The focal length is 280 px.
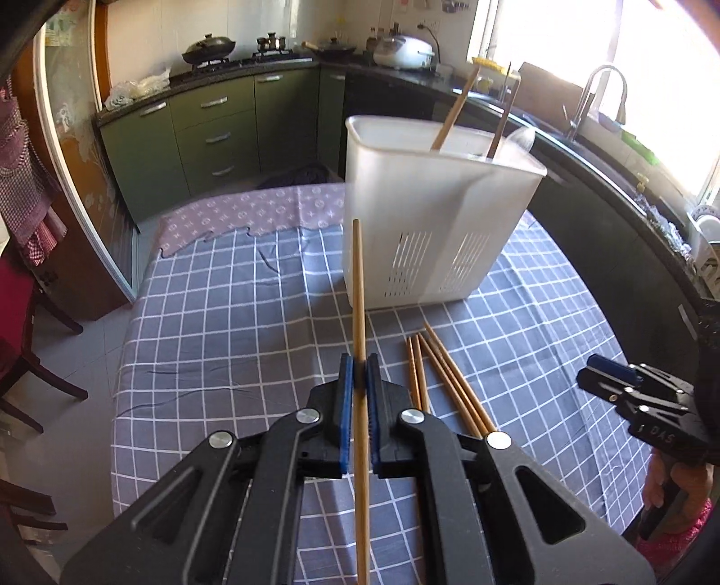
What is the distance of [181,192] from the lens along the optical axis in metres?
1.32

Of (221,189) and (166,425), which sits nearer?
(166,425)

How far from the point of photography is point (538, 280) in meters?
0.31

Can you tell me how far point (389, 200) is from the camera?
6.26 inches

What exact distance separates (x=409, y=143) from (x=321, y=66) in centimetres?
157.6

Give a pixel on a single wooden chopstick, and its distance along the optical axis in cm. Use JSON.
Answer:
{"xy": [359, 288], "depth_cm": 14.4}

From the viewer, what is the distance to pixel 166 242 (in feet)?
0.97

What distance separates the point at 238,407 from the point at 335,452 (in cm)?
15.6

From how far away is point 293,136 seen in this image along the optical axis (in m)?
1.49

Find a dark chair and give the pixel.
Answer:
(27, 351)

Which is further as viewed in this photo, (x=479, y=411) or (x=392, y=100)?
(x=392, y=100)

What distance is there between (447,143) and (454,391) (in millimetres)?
202

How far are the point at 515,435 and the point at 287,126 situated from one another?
1.77 m

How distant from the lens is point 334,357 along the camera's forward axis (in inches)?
8.97

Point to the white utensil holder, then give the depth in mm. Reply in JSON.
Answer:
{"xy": [432, 212], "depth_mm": 171}

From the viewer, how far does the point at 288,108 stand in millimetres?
1317

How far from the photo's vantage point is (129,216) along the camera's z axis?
3.827 ft

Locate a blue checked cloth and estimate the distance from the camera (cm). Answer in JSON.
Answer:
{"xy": [225, 315], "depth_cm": 24.2}

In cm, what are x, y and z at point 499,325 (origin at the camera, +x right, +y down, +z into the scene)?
(14.8, 3.1, 26.2)

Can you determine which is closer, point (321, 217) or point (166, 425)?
point (166, 425)

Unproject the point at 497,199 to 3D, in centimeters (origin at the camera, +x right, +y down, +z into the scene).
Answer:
(9.7, -6.7, 16.8)
